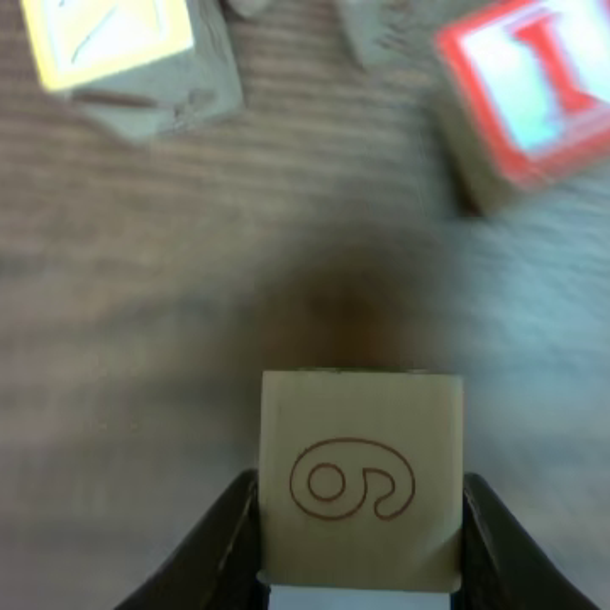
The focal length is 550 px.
<question>Where is the block @ <360, 485> relative to my fingertips, in my own frame?</question>
<answer>right by 0.001 metres, up by 0.013 metres and back by 0.010 metres</answer>
